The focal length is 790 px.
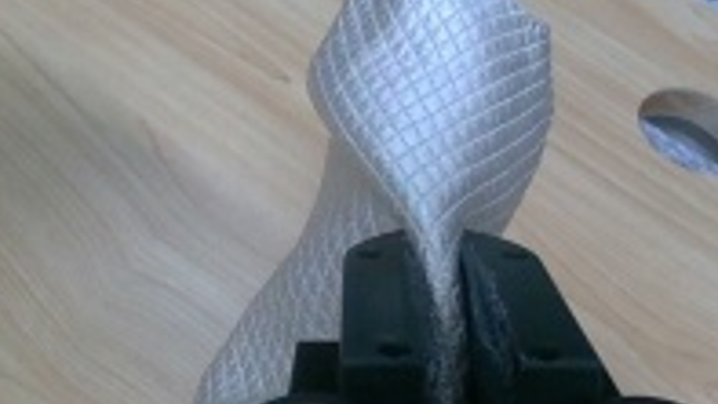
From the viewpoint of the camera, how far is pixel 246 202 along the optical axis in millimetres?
291

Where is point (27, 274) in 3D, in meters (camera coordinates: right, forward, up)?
(-0.110, 0.261, -0.024)

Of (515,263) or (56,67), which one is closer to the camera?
(515,263)

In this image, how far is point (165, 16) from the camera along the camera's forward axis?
0.347 meters

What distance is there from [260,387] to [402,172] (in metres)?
0.051

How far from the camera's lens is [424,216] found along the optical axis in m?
0.106

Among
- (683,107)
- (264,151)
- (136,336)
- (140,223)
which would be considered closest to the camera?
(136,336)

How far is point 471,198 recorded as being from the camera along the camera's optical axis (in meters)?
0.118

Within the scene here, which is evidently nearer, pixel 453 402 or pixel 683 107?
pixel 453 402

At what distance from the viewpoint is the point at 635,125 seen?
1.119ft

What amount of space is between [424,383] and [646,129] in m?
0.294

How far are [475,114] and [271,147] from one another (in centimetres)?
19.3

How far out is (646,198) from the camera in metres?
0.316

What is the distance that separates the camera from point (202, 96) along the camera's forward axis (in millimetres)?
321

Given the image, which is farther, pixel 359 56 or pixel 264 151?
pixel 264 151

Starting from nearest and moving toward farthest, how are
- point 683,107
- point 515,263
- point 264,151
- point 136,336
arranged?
point 515,263, point 136,336, point 264,151, point 683,107

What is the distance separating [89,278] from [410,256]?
19.0cm

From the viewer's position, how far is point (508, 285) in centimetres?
9.2

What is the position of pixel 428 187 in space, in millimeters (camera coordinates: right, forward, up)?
(10, 109, 2)

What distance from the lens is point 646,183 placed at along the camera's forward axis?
32.0cm

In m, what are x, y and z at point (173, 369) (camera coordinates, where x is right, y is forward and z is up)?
(-0.059, 0.246, -0.053)

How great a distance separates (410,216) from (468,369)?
0.023 meters

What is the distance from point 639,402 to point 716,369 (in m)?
0.223
